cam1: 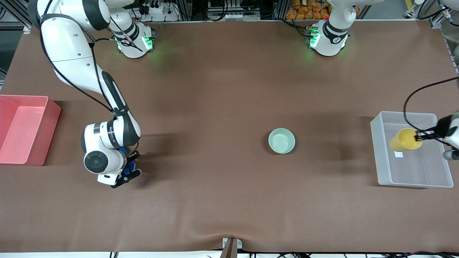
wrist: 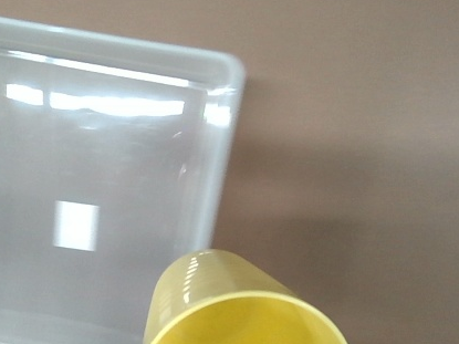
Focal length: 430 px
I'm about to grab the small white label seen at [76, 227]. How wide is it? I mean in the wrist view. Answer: Around 1.6 inches, I'd say.
